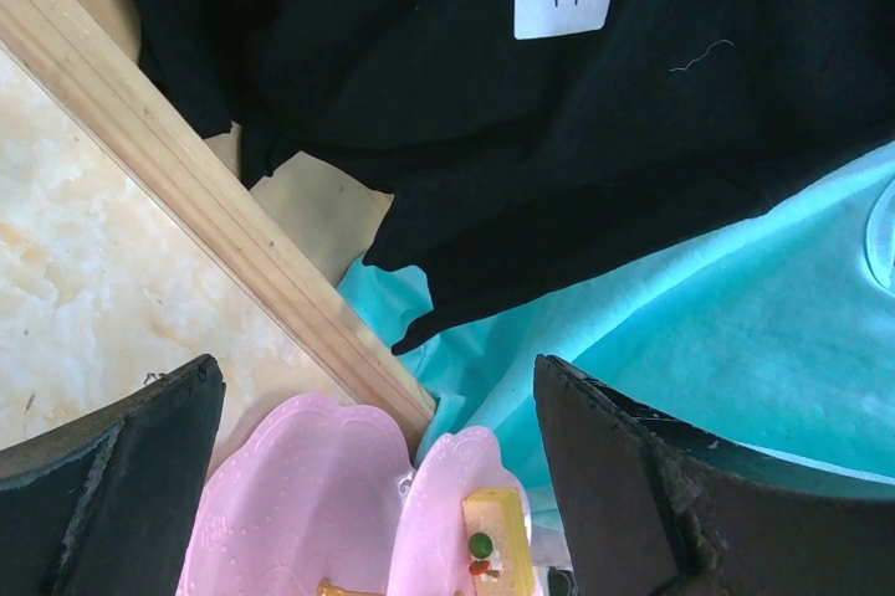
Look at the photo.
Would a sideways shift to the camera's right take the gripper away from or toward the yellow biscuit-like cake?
Toward.

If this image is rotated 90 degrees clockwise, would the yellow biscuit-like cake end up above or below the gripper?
Below.

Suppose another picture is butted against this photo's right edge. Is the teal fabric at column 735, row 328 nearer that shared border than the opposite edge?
Yes.

